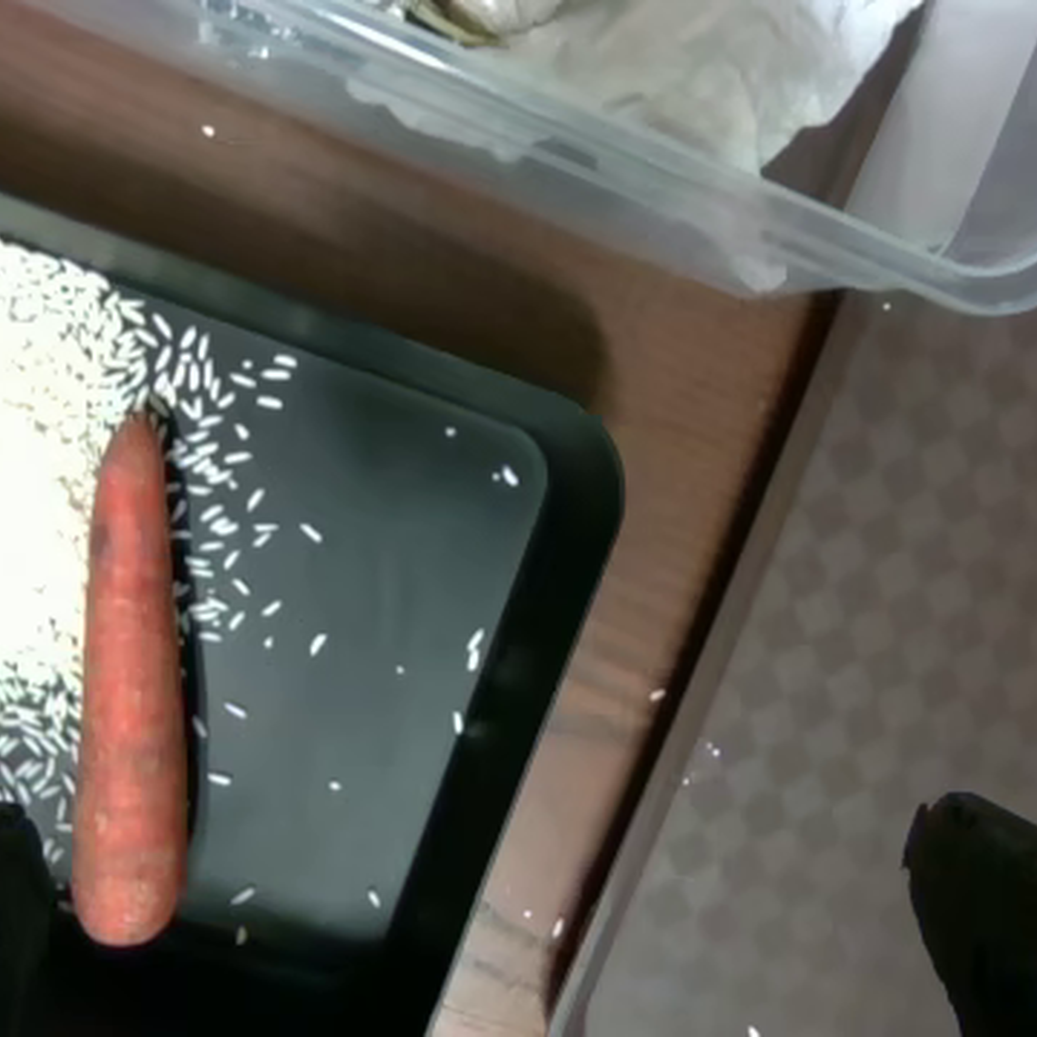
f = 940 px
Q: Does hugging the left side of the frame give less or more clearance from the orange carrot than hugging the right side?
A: less
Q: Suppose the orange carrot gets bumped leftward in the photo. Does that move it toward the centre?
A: no
